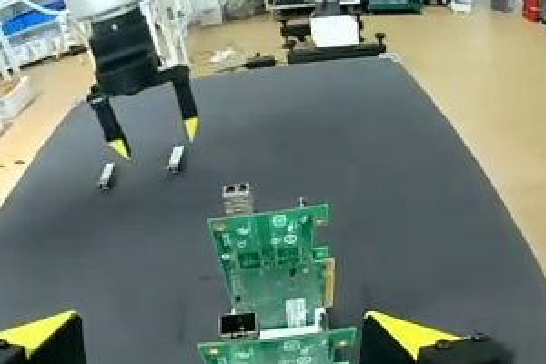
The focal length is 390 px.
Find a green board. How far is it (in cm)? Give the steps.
Location: (273, 268)
Opposite edges: (224, 275), (329, 263)
Apparent size = sqrt((329 - 224)**2 + (275 - 263)**2) = 106 px
Actual size ~ 6.5 cm
Depth = focal length * actual size / apparent size = 390 * 6.5 / 106 = 23.9 cm
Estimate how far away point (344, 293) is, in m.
0.318
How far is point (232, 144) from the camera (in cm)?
53.4
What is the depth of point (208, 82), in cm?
71.1
